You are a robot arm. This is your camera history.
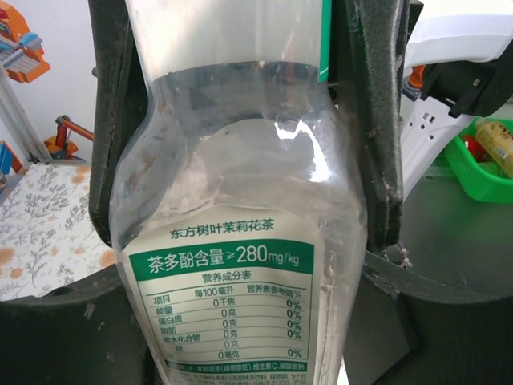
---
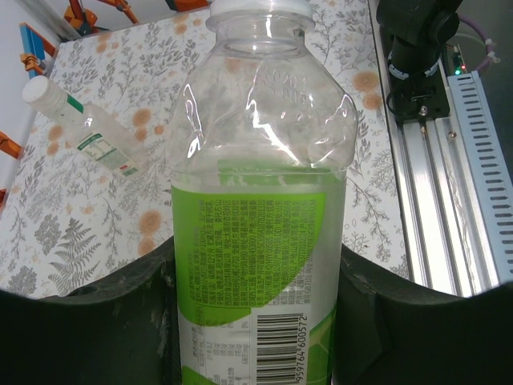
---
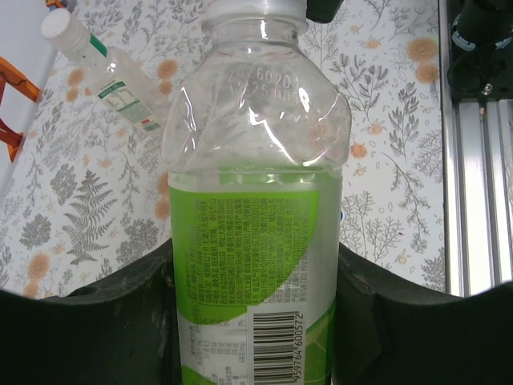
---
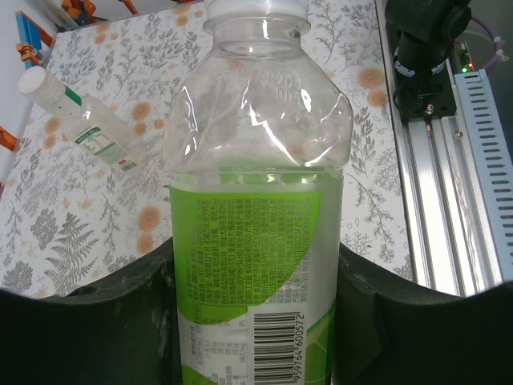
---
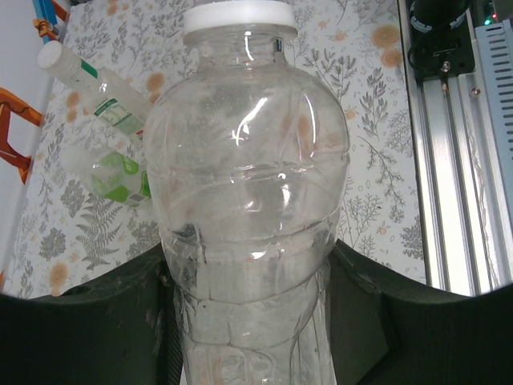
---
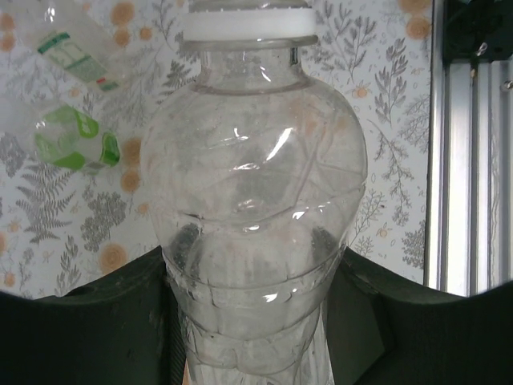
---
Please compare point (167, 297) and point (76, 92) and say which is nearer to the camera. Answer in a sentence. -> Point (167, 297) is closer.
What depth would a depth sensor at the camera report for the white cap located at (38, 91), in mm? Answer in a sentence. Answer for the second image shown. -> Its depth is about 371 millimeters.
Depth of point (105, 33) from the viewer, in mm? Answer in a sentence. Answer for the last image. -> I'd estimate 399 millimeters.
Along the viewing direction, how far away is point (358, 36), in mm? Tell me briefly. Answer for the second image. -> Close to 532 millimeters.
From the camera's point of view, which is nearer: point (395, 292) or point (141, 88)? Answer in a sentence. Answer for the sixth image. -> I'd say point (395, 292).
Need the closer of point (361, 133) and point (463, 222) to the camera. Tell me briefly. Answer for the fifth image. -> Closer: point (463, 222)
